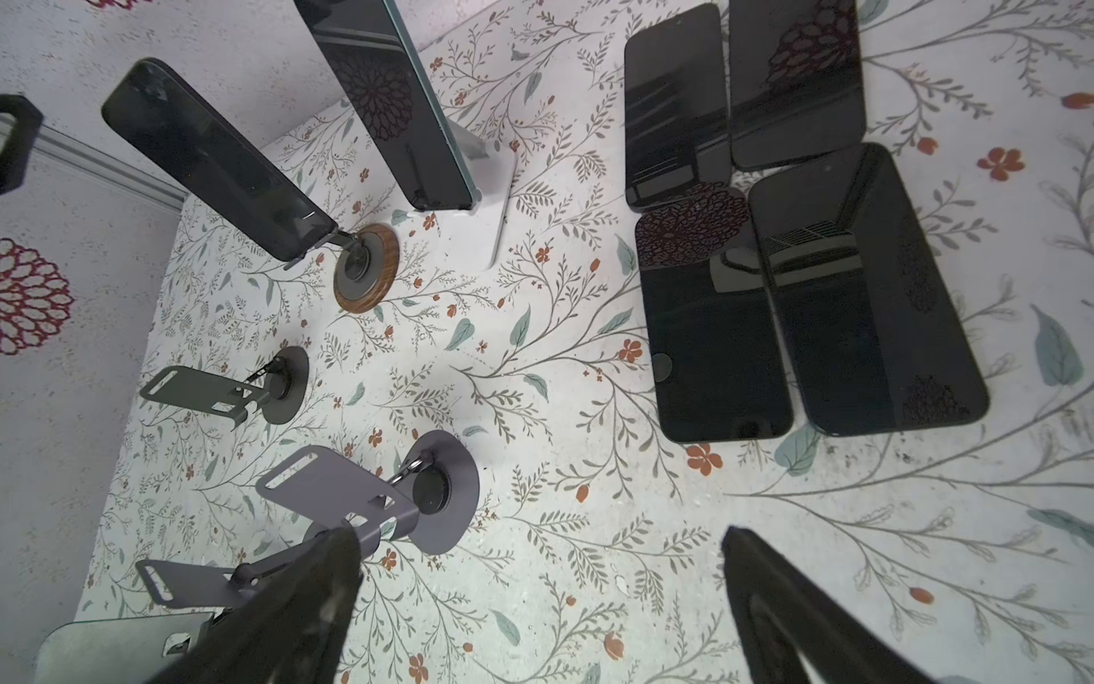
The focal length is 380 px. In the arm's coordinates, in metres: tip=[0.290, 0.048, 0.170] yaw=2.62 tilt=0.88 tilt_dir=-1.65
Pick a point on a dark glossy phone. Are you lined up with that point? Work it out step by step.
Dark glossy phone: pixel (886, 371)
Spot straight below the gripper: (663, 496)
Error right in the image ≈ 0.116 m
Error up in the image ≈ 0.059 m
Image right, in the arm's axes = (cos(yaw), sin(yaw)) = (cos(2.62), sin(2.62)) = (-0.867, 0.498)
Image up, in the arm's axes = (-sin(yaw), cos(yaw)) = (-0.498, -0.867)
Move = error right · image right + error up · image up = 0.116 · (-0.867, 0.498) + 0.059 · (-0.498, -0.867) = (-0.130, 0.007) m
Target = tip + move = (0.290, 0.048) + (-0.130, 0.007) = (0.160, 0.055) m
Length of the move = √((-0.130)² + 0.007²) = 0.130 m
Lined up (within 0.02 m)? 0.130 ≥ 0.02, so no
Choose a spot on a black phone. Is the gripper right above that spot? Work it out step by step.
Black phone: pixel (719, 376)
Spot straight below the gripper: (663, 496)
Error right in the image ≈ 0.040 m
Error up in the image ≈ 0.063 m
Image right, in the arm's axes = (cos(yaw), sin(yaw)) = (cos(2.62), sin(2.62)) = (-0.867, 0.498)
Image up, in the arm's axes = (-sin(yaw), cos(yaw)) = (-0.498, -0.867)
Move = error right · image right + error up · image up = 0.040 · (-0.867, 0.498) + 0.063 · (-0.498, -0.867) = (-0.066, -0.035) m
Target = tip + move = (0.290, 0.048) + (-0.066, -0.035) = (0.224, 0.013) m
Length of the move = √((-0.066)² + (-0.035)²) = 0.075 m
Lined up (within 0.02 m)? 0.075 ≥ 0.02, so no
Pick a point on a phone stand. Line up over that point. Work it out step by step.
Phone stand: pixel (188, 388)
Spot straight below the gripper: (663, 496)
Error right in the image ≈ -0.399 m
Error up in the image ≈ 0.079 m
Image right, in the arm's axes = (cos(yaw), sin(yaw)) = (cos(2.62), sin(2.62)) = (-0.867, 0.498)
Image up, in the arm's axes = (-sin(yaw), cos(yaw)) = (-0.498, -0.867)
Move = error right · image right + error up · image up = -0.399 · (-0.867, 0.498) + 0.079 · (-0.498, -0.867) = (0.307, -0.267) m
Target = tip + move = (0.290, 0.048) + (0.307, -0.267) = (0.597, -0.219) m
Length of the move = √(0.307² + (-0.267)²) = 0.407 m
Already lined up (within 0.02 m)? 0.407 ≥ 0.02, so no
